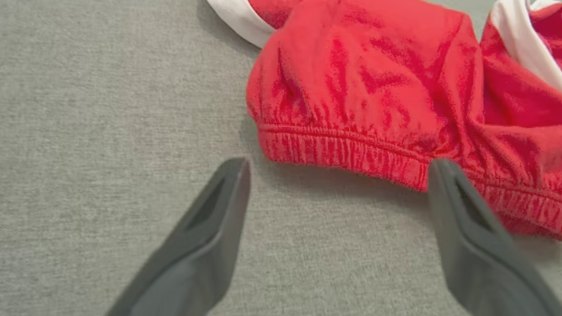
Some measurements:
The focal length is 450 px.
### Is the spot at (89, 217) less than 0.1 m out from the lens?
no

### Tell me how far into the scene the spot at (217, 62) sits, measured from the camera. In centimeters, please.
roughly 25.9 cm

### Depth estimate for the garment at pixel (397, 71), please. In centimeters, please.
roughly 21.5 cm

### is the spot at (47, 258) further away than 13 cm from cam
yes

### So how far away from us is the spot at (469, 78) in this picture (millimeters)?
roughly 214 mm

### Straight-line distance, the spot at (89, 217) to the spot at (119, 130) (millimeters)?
roughly 47 mm

